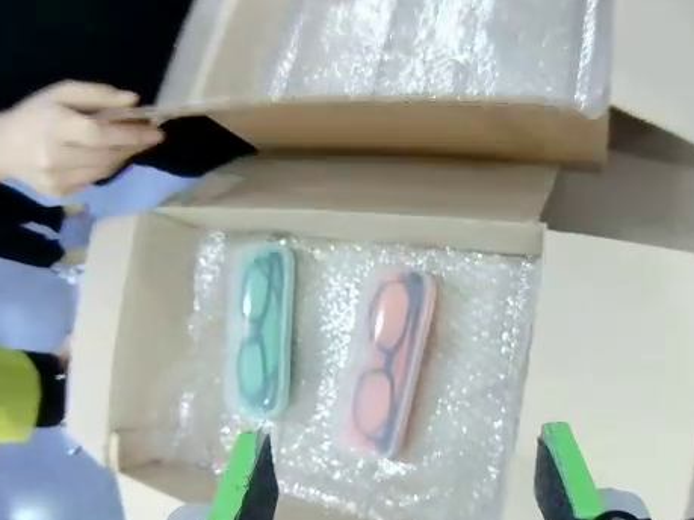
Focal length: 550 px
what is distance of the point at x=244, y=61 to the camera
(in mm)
Close to 510 mm.
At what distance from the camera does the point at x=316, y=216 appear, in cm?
Maybe 42.7 cm.
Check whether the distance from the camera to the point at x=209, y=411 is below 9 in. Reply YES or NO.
NO
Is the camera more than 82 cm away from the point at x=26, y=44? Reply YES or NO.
NO
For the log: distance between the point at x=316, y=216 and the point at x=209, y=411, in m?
That's roughly 0.248 m.
